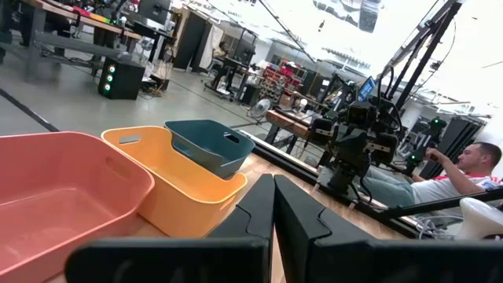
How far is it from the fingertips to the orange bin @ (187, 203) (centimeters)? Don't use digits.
Twenty-two centimetres.
